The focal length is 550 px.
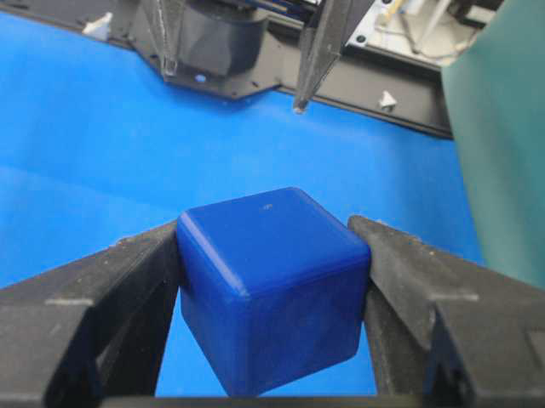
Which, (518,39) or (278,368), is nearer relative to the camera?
(278,368)

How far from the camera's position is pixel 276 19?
2.586 feet

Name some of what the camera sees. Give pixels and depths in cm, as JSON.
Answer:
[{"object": "block", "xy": [272, 290], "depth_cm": 11.4}]

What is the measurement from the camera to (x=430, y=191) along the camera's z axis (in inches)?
26.83

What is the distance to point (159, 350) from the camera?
13.3cm

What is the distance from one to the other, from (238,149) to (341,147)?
134 mm

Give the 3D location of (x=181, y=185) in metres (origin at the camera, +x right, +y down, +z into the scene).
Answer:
(-0.090, -0.027, 0.573)

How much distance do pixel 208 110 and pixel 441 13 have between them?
50.21 inches

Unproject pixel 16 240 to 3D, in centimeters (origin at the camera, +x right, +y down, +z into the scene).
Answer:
(-22.0, 2.5, 48.3)

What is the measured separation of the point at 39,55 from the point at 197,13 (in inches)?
7.21

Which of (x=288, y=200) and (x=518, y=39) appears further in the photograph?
(x=518, y=39)

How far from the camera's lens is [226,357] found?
0.401 ft

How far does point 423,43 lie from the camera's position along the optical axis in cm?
178.8

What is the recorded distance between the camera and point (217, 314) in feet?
0.40

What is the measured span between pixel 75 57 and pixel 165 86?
0.346ft

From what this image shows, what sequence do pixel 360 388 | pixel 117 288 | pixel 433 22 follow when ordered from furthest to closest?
pixel 433 22
pixel 360 388
pixel 117 288

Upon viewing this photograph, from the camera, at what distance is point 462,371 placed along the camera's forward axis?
0.261ft

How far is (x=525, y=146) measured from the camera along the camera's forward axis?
0.62m
